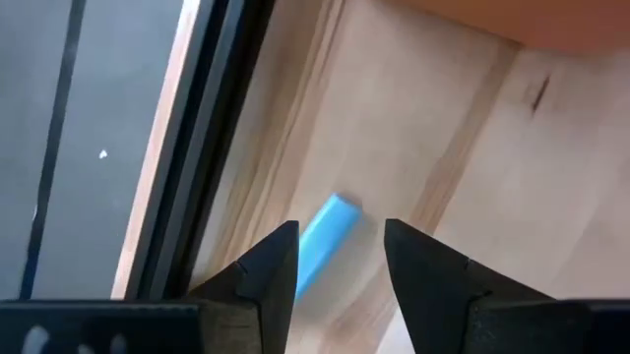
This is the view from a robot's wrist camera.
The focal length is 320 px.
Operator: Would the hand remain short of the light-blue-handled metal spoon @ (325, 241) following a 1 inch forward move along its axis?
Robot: No.
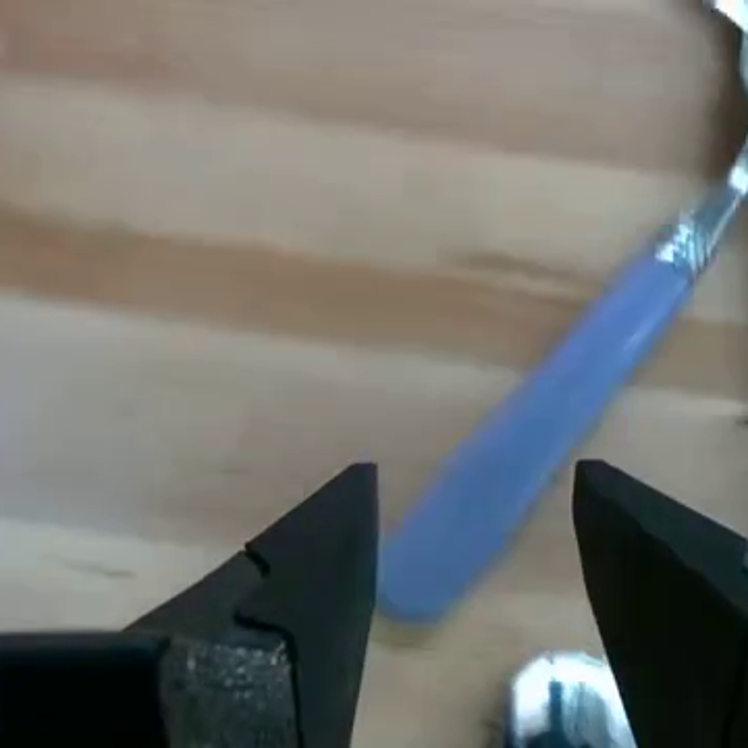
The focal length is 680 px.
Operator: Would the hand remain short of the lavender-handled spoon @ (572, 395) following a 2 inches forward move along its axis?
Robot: No.
